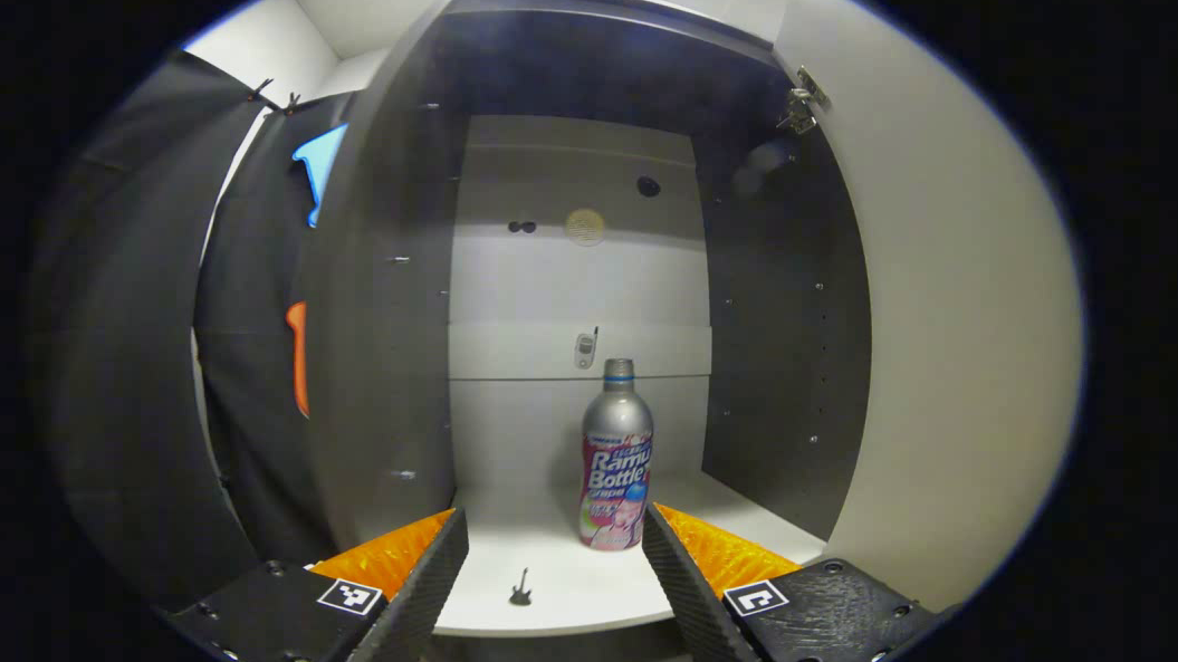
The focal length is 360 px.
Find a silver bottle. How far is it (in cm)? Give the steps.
Location: (618, 463)
Edge pixels: (582, 453), (650, 456)
Size in the image = sqrt((650 - 582)**2 + (456 - 453)**2) = 68 px
Physical size ~ 5.3 cm
Depth = focal length * physical size / size in the image = 360 * 5.3 / 68 = 28.1 cm
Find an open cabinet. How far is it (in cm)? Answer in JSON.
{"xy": [570, 581], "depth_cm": 22.0}
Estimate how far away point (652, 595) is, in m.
0.194
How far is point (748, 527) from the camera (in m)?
0.277
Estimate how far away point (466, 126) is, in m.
0.377
